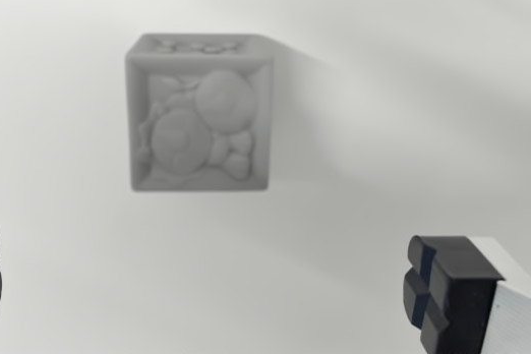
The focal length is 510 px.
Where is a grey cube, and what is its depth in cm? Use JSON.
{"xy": [197, 89], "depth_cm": 18.8}
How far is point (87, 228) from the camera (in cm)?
25.7
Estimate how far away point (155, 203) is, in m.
0.25
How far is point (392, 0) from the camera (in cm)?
22.7
